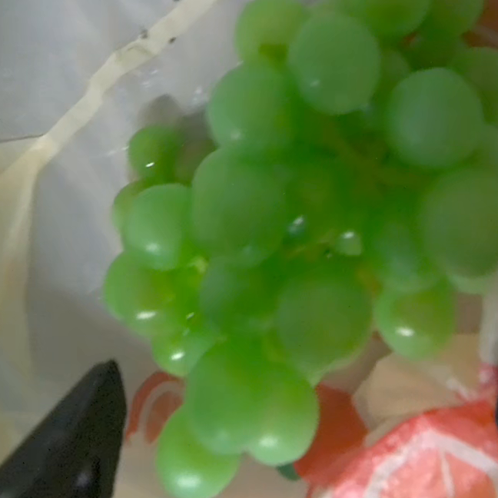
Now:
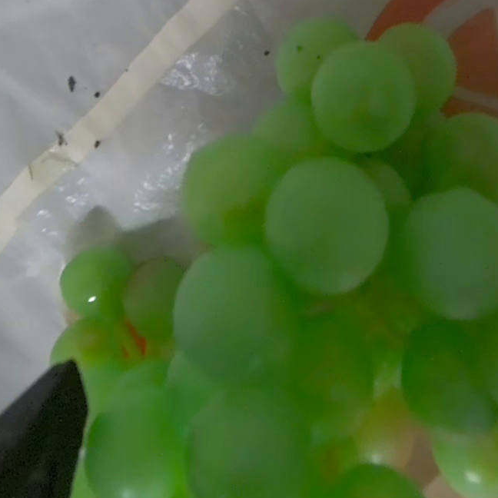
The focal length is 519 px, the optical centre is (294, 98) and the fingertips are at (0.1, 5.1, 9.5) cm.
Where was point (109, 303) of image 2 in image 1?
[163, 169]
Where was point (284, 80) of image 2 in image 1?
out of view
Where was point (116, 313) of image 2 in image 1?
[167, 176]
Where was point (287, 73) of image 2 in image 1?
out of view
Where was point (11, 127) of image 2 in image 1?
[108, 17]
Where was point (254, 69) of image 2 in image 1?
out of view
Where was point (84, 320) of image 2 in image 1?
[140, 180]
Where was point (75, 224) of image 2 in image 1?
[146, 105]
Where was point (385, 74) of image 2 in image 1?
out of view
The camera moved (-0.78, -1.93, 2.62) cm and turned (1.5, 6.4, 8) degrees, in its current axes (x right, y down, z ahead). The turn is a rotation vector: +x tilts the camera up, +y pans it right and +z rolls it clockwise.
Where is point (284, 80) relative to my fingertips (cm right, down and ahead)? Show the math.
Match in image 1: out of view, so can't triangulate
Depth by eye ~ 11.4 cm
Right of the camera = (x - centre x) * depth / focal length = (284 - 294) * 11.4 / 519 = -0.2 cm
Down from the camera = (y - centre y) * depth / focal length = (80 - 98) * 11.4 / 519 = -0.4 cm
Offset = (right, down, depth) - fingertips = (-0.2, -0.4, 11.4) - (0.1, 5.1, 9.5) = (-0.3, -5.5, 1.9) cm
Would closing now pinch that exact spot? no
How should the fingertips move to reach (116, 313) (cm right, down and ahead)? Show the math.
Match in image 1: (167, 176)
Lens distortion: small, but non-square pixels can throw off triangulation
Depth by eye ~ 14.7 cm
Right of the camera ~ -5.1 cm
Down from the camera ~ 5.7 cm
Offset = (right, down, depth) - fingertips = (-5.1, 5.7, 14.7) - (0.1, 5.1, 9.5) = (-5.2, 0.6, 5.2) cm
Would closing now pinch that exact spot? no
